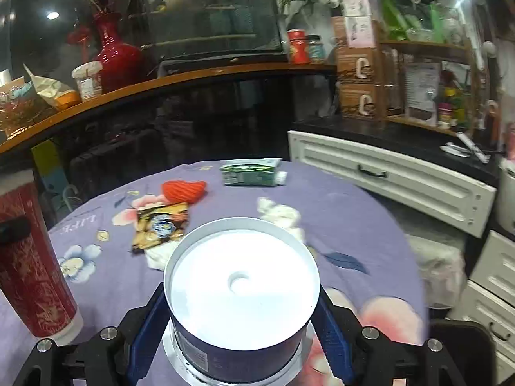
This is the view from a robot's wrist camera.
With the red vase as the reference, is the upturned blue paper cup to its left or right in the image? right
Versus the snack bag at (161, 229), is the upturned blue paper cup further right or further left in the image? right
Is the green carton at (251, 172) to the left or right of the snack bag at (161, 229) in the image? right
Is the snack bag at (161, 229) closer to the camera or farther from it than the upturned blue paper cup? farther
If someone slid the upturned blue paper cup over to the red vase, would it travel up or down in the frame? up
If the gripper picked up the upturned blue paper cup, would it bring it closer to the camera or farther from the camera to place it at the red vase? farther
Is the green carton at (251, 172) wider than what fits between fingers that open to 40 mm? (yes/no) yes
